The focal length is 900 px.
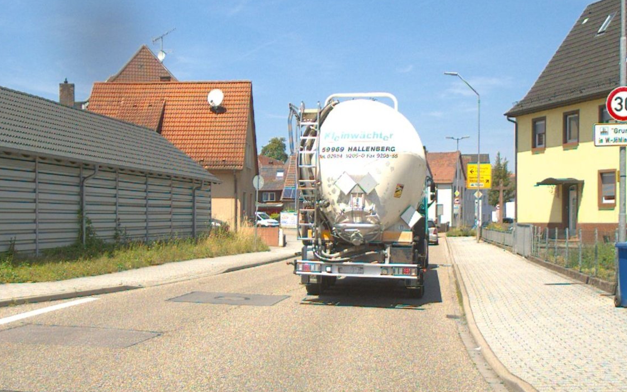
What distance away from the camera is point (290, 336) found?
12.6 metres

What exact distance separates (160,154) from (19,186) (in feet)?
43.9

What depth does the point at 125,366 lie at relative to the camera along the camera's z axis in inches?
373

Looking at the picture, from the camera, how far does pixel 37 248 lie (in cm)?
2282

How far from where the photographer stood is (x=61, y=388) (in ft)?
26.6

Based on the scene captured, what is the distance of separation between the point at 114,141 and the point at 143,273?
738 centimetres

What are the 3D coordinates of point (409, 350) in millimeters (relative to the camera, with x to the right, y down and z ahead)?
(1223, 1873, 11471)

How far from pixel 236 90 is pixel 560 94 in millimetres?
18323

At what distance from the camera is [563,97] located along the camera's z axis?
44.6m

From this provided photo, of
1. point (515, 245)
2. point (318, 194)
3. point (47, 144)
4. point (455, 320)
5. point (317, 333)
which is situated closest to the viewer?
point (317, 333)

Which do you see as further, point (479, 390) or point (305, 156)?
point (305, 156)

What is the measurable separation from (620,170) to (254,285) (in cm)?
2439

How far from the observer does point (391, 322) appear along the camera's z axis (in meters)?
14.6

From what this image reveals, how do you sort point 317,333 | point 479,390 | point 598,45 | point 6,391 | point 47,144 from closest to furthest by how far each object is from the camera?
point 6,391 → point 479,390 → point 317,333 → point 47,144 → point 598,45

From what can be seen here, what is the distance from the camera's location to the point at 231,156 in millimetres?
49270

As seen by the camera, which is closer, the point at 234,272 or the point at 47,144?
the point at 47,144

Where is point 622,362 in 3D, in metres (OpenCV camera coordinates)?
(3.36, 1.72, 9.91)

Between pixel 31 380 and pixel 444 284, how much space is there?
51.5ft

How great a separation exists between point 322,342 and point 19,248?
12352mm

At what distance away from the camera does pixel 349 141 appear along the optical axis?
54.3ft

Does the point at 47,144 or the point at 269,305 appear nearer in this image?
the point at 269,305

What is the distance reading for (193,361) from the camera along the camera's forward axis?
998cm

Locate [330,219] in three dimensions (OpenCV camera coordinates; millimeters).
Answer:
(314, 408, 16802)
